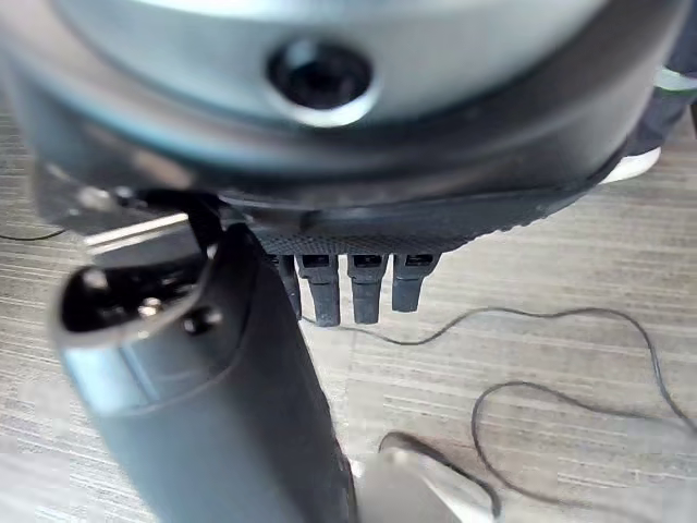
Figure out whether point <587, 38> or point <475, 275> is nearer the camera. Point <587, 38>.
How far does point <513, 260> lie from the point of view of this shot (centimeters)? 64.8 cm.
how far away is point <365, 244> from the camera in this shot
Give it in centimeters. 8.3 cm.
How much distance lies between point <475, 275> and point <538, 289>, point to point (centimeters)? 11.5 cm.
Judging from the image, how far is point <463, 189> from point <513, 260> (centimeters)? 66.1 cm.
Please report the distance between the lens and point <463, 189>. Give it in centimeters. 6.0 cm.
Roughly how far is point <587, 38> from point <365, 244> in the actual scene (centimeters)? 5.4 cm.
